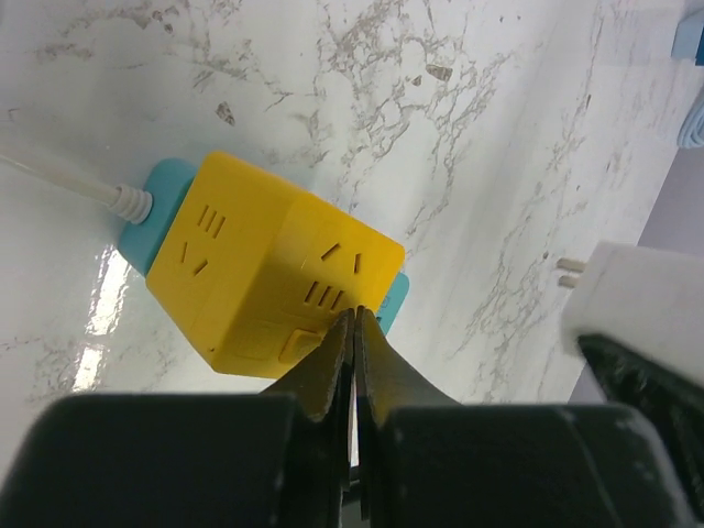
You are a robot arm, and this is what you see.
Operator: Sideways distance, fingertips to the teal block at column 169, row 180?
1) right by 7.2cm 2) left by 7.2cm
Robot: 2
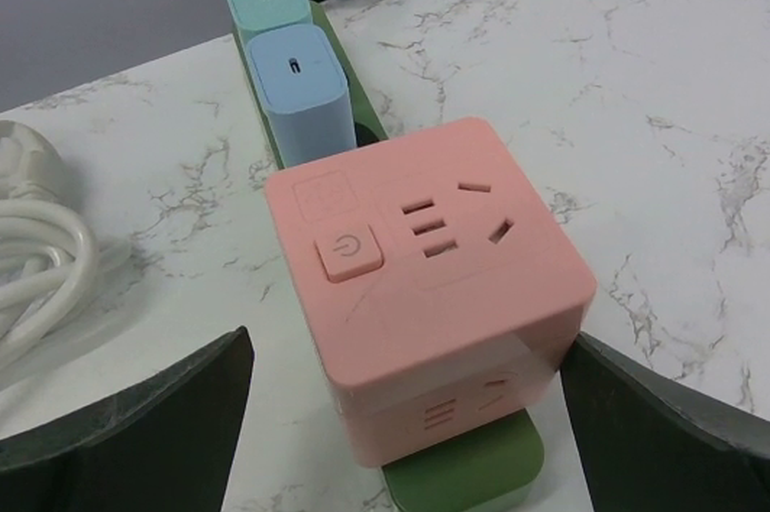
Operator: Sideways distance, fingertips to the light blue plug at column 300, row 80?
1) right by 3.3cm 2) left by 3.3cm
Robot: 2
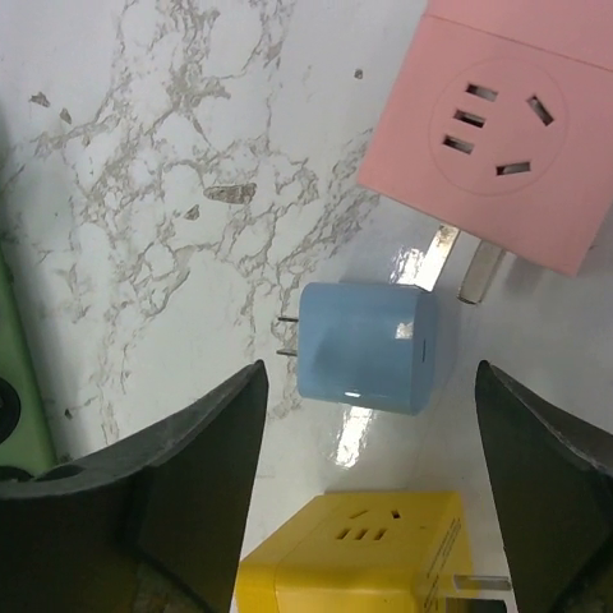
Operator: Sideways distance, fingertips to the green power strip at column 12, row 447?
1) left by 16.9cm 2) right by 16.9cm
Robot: 1
